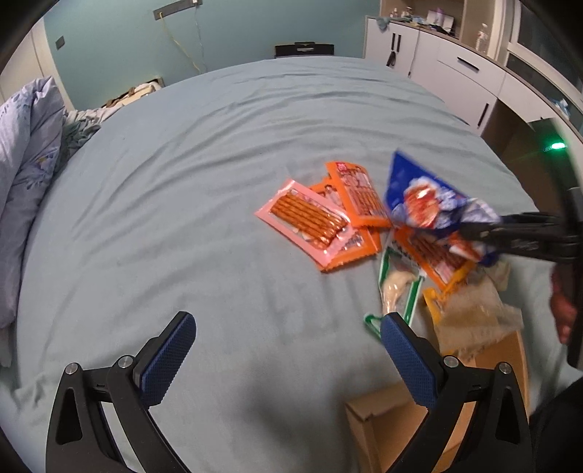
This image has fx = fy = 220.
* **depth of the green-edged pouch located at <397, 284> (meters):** 0.204
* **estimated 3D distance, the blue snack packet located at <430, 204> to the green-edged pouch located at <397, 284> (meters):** 0.086
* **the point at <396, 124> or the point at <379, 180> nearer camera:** point at <379, 180>
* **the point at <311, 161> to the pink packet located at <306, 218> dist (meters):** 0.105
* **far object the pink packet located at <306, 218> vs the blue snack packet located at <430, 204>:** pink packet
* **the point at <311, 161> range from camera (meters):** 0.295
